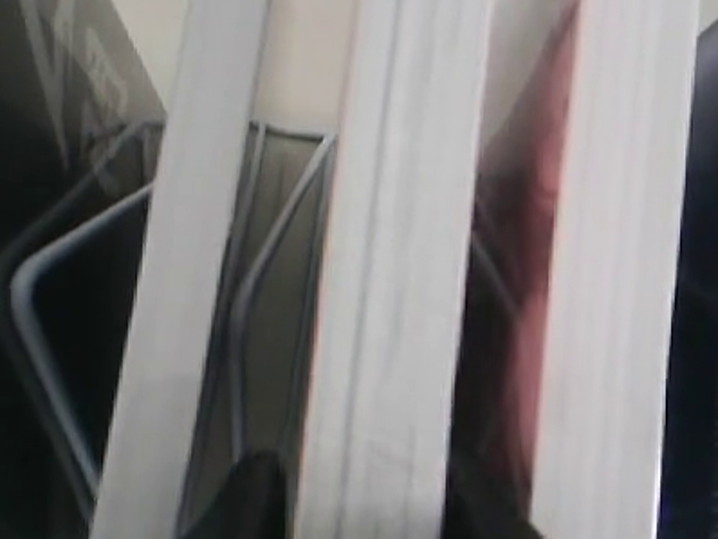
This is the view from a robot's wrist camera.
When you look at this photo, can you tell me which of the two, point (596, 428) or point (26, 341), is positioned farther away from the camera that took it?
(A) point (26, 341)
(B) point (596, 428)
A
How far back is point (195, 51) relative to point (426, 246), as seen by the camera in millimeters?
22 millimetres
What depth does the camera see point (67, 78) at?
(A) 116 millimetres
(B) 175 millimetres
B
